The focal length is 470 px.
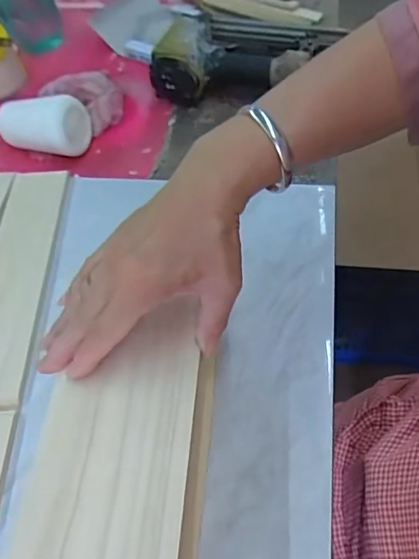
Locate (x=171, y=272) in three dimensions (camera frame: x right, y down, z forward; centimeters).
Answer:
(-2.2, -0.3, 30.8)

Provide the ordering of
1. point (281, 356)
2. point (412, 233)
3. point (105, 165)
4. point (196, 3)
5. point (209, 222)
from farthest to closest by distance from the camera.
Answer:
point (412, 233), point (196, 3), point (105, 165), point (281, 356), point (209, 222)

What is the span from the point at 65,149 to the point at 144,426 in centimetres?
39.1

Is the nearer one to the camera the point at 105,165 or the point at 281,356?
the point at 281,356

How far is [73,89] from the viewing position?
25.24 inches

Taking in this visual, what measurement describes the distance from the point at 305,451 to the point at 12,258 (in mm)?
354

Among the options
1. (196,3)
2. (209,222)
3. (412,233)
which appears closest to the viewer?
(209,222)

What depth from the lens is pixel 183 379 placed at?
0.338m

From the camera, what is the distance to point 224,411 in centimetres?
37.8

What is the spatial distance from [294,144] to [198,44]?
357 mm

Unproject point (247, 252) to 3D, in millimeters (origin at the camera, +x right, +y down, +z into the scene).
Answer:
(41, -25, 471)

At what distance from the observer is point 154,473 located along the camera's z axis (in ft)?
1.006

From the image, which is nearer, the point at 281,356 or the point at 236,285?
the point at 236,285

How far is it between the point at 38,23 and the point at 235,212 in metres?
0.594

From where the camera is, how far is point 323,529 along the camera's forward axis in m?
0.312

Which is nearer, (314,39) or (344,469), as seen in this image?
(344,469)

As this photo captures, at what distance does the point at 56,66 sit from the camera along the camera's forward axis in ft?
2.429

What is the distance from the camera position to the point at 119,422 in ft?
1.047

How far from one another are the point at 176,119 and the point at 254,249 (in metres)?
0.245

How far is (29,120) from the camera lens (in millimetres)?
579

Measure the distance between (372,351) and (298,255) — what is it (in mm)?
622

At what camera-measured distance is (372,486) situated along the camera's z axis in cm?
34.3

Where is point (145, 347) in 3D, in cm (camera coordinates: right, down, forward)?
(-4.3, 4.9, 33.7)
